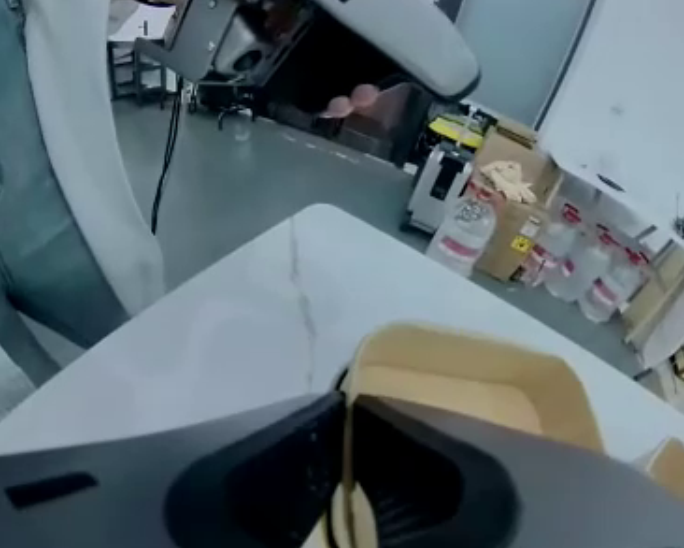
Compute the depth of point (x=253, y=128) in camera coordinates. about 2.39m
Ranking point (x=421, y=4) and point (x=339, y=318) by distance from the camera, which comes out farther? point (x=339, y=318)
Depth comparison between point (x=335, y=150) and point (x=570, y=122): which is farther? point (x=335, y=150)
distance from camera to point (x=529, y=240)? about 1.35m
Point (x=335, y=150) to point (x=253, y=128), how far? about 0.82m
